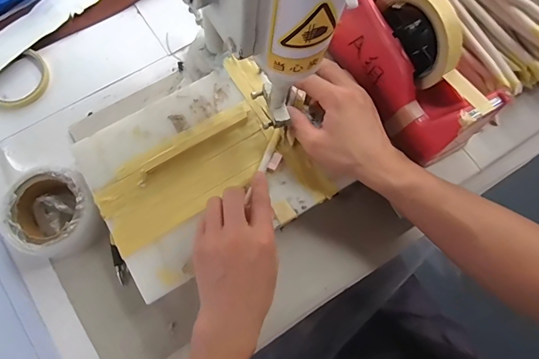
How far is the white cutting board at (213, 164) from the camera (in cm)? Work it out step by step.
Endpoints: (146, 302), (353, 180)
Physical size: about 26.7 cm
Apparent size = sqrt((353 - 146)^2 + (302 - 180)^2) = 240 px
Focal length: about 370 px
Depth = focal length * physical size / apparent size = 370 * 26.7 / 240 = 41.2 cm
